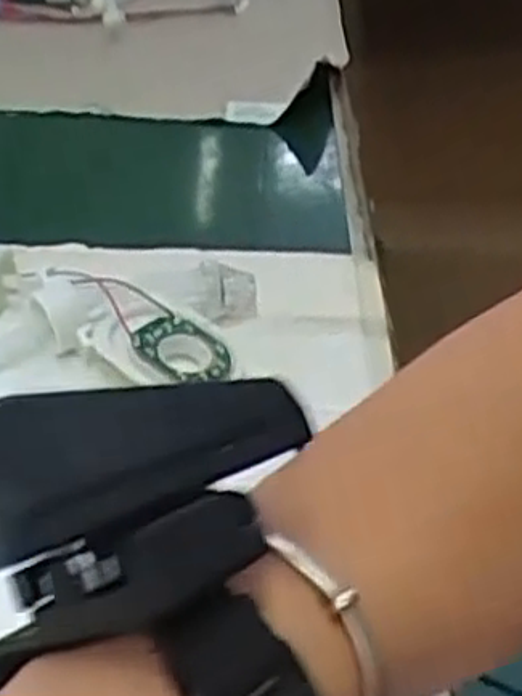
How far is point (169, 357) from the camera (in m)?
0.424
